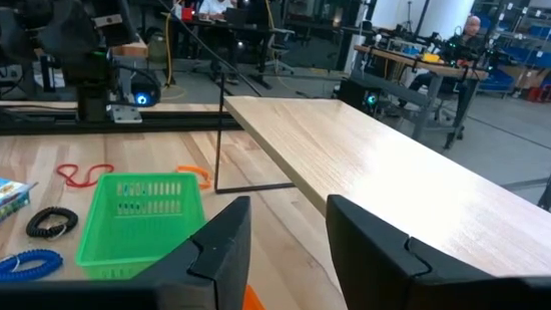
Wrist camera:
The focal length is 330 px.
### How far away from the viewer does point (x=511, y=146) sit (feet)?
Estimated at 12.1 feet.

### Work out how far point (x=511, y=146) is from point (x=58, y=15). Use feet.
14.4 feet

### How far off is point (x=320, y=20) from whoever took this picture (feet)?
Close to 14.4 feet.

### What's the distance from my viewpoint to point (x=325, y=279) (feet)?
Approximately 1.2 feet.

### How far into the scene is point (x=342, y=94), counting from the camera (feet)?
I'd say 11.8 feet.

